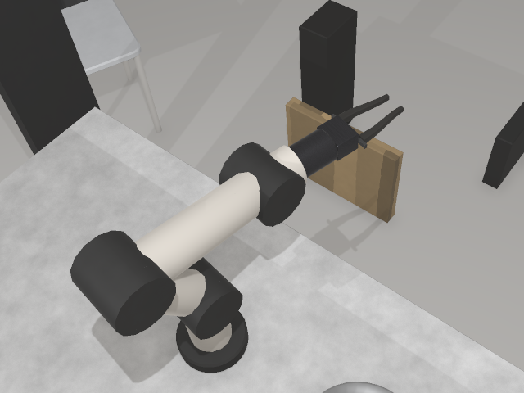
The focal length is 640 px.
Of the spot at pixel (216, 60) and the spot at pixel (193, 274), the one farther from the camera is the spot at pixel (216, 60).
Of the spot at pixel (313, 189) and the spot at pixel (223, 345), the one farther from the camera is the spot at pixel (313, 189).
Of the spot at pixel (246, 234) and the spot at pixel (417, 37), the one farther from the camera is the spot at pixel (417, 37).
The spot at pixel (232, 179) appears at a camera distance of one hundred ten centimetres.
